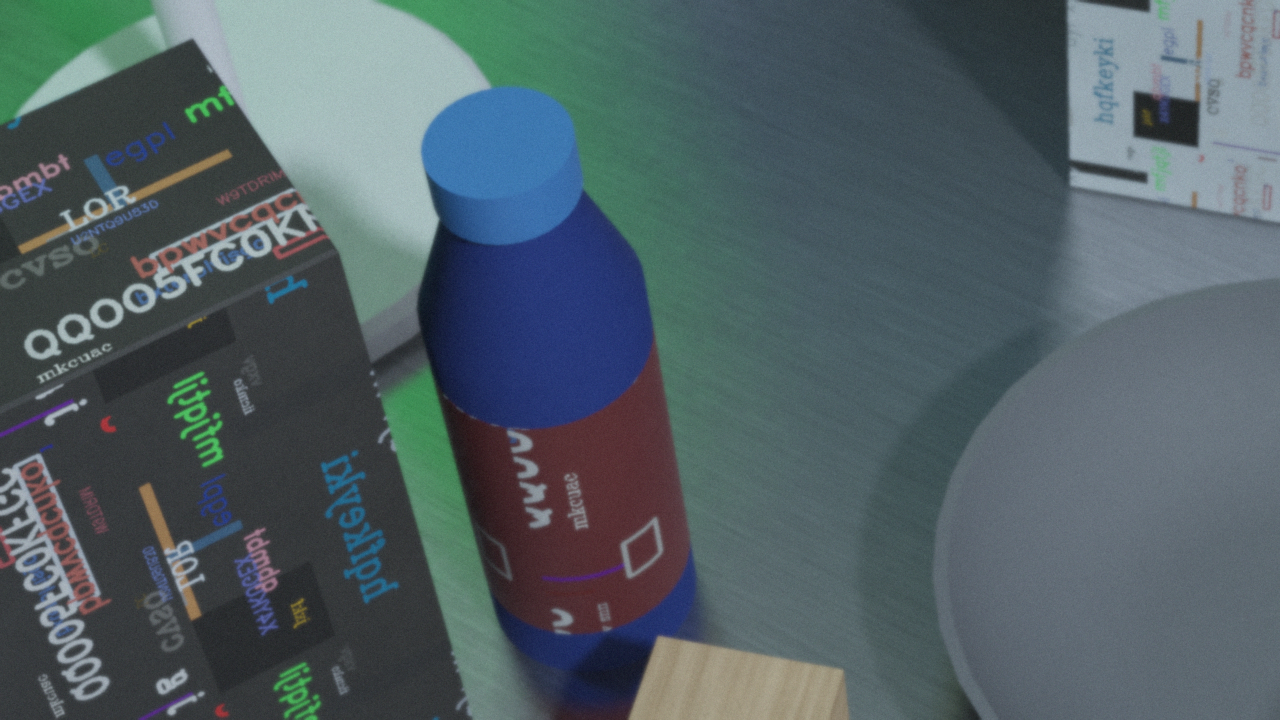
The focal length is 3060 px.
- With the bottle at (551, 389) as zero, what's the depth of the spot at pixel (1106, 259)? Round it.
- 14 cm
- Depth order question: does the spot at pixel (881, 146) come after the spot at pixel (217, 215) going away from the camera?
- Yes
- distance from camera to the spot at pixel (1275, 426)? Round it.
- 70 cm
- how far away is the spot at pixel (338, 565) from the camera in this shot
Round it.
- 61 cm
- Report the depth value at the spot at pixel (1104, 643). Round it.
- 67 cm
